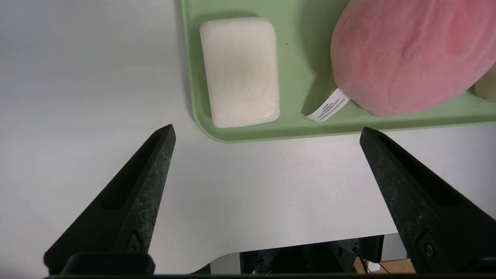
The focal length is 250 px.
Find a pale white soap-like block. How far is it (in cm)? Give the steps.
Pixel: (238, 39)
Edges: (235, 18), (249, 125)
Size in pixels = √((249 − 235)² + (125 − 18)²) = 108 px
Actual size ≈ 8.6 cm
Distance = focal length × actual size ÷ size in pixels = 250 × 8.6 ÷ 108 = 19.9 cm
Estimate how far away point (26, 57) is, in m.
0.206
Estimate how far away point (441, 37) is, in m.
0.153
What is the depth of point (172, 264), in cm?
28.6
